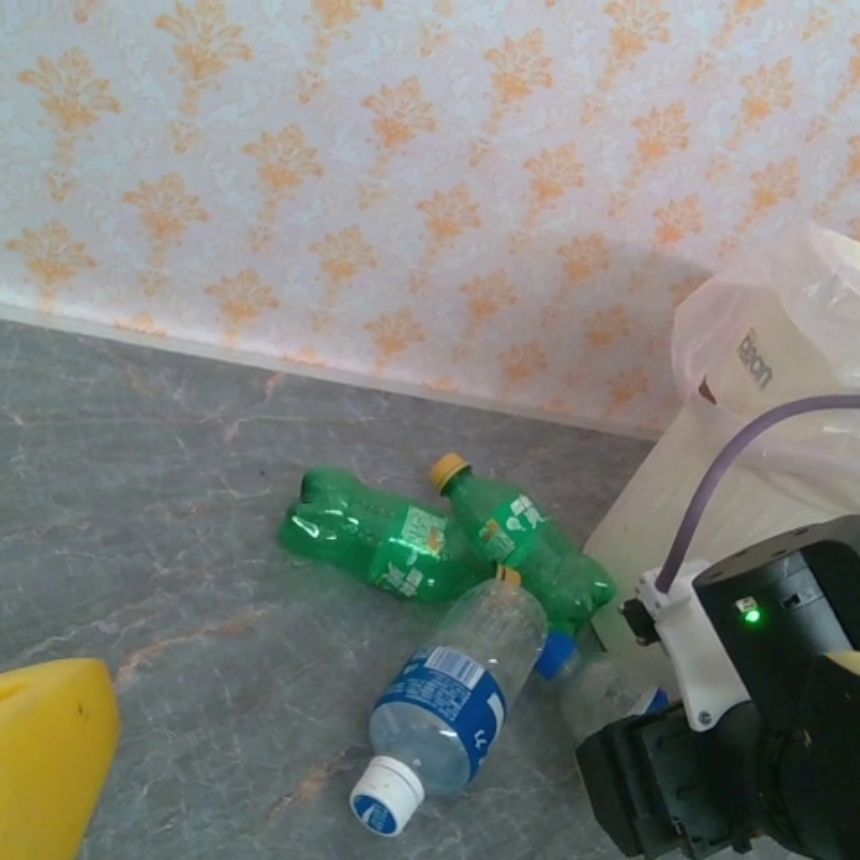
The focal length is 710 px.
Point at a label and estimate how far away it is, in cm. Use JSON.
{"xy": [441, 681], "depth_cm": 37.0}
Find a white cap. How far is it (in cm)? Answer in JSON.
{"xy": [389, 789], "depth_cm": 33.2}
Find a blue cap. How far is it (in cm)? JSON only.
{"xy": [559, 645], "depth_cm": 45.6}
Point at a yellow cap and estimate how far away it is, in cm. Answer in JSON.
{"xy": [448, 464], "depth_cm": 53.9}
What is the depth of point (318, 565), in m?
0.47
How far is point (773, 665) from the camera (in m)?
0.25
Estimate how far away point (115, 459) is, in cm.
46.0
